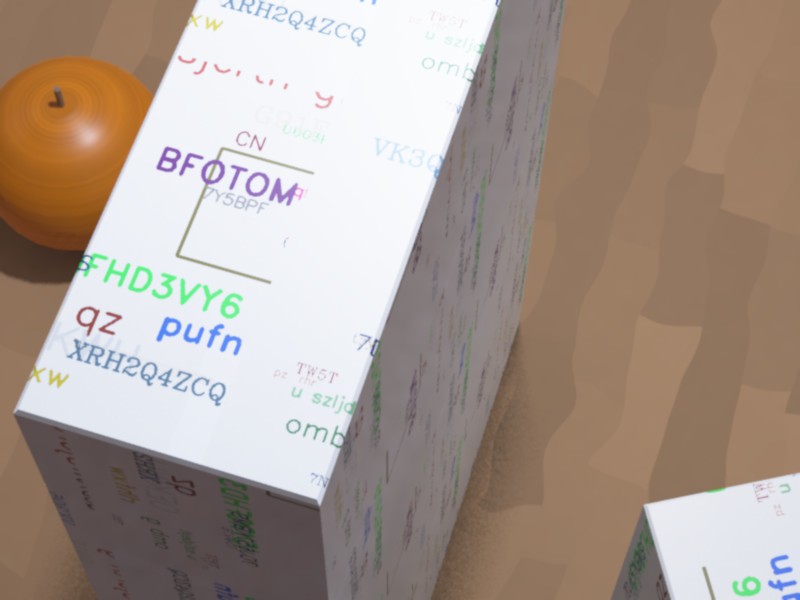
the point at x=312, y=145 z distance from camera = 0.35 m
the point at x=17, y=140 z-depth = 0.65 m
the point at x=22, y=380 z distance from camera = 0.67 m
the point at x=697, y=103 depth estimate = 0.73 m
